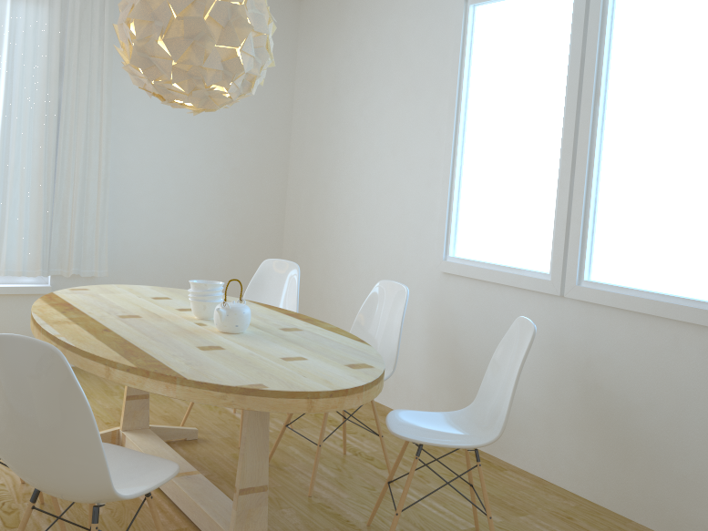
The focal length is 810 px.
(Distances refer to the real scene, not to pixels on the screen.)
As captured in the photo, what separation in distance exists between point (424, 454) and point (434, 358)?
652 mm

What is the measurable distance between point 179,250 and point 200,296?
241 cm

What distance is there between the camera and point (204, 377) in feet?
8.11

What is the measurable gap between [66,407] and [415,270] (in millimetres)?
2985

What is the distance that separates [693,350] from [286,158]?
356cm

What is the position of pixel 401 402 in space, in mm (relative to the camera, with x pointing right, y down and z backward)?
(285, 820, -4912)

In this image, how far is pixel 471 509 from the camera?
3522 millimetres

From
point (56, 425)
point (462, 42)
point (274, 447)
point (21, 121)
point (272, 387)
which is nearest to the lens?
point (56, 425)

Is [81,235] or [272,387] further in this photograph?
[81,235]

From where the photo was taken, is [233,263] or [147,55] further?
[233,263]

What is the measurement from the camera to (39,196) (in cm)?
503

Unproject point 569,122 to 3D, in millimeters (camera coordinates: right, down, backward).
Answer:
(1010, -672, -3766)

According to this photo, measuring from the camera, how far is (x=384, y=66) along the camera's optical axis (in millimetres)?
5087

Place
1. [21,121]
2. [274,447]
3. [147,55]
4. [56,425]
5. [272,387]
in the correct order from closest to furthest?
1. [56,425]
2. [272,387]
3. [147,55]
4. [274,447]
5. [21,121]

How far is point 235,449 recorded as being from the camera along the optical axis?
403 centimetres

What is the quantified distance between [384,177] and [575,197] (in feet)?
5.25

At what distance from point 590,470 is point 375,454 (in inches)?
41.0

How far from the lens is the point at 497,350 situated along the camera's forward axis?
3182mm

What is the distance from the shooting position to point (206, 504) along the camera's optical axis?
311cm

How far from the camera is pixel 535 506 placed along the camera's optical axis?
3612 mm

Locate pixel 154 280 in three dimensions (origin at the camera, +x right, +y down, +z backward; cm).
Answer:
(-139, 11, -564)

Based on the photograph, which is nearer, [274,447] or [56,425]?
[56,425]

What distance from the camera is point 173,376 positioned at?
8.07 ft
